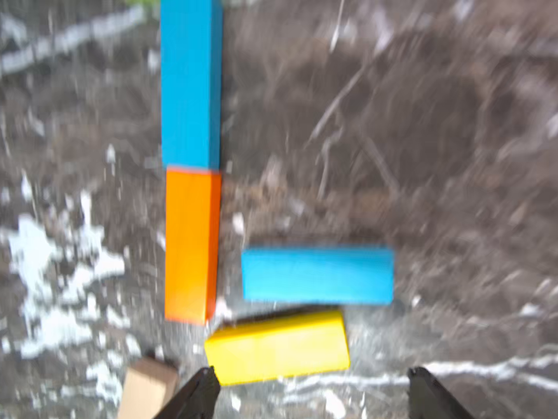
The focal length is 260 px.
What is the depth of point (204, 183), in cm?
15.4
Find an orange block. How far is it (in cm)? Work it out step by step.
Position in the image: (192, 188)
Edges: (187, 322), (194, 171)
Apparent size = sqrt((194 - 187)**2 + (322 - 171)**2) = 151 px
Actual size ~ 8.9 cm
Depth = focal length * actual size / apparent size = 260 * 8.9 / 151 = 15.3 cm
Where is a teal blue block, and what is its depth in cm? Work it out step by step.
Position in the image: (285, 274)
Edges: (242, 273), (393, 276)
Apparent size = sqrt((393 - 242)**2 + (276 - 273)**2) = 151 px
Actual size ~ 8.9 cm
Depth = focal length * actual size / apparent size = 260 * 8.9 / 151 = 15.3 cm
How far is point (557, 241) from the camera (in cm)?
15.1
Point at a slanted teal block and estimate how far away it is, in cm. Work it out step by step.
Position in the image: (189, 18)
Edges: (161, 85), (220, 85)
Apparent size = 220 - 161 = 59 px
Actual size ~ 3.3 cm
Depth = focal length * actual size / apparent size = 260 * 3.3 / 59 = 14.5 cm
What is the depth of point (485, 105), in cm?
14.5
